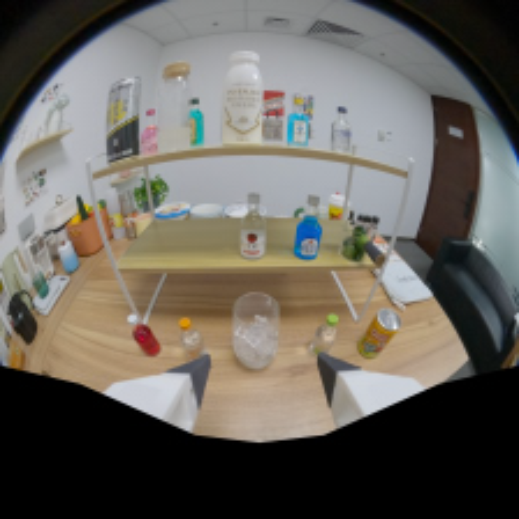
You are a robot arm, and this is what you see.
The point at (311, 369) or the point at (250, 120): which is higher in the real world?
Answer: The point at (250, 120).
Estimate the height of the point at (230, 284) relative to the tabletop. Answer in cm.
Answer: 0.0 centimeters.
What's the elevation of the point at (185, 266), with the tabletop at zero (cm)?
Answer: 15.8 centimeters.
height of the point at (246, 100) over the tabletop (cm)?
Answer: 38.8 centimeters.
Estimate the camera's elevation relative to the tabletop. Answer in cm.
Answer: 33.4 centimeters.
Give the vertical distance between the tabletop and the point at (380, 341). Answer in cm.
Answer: 5.9 centimeters.
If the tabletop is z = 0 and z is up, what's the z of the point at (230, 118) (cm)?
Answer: 36.4 centimeters.
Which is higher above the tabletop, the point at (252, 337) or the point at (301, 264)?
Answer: The point at (301, 264).
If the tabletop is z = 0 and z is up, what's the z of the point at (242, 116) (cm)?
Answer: 36.6 centimeters.
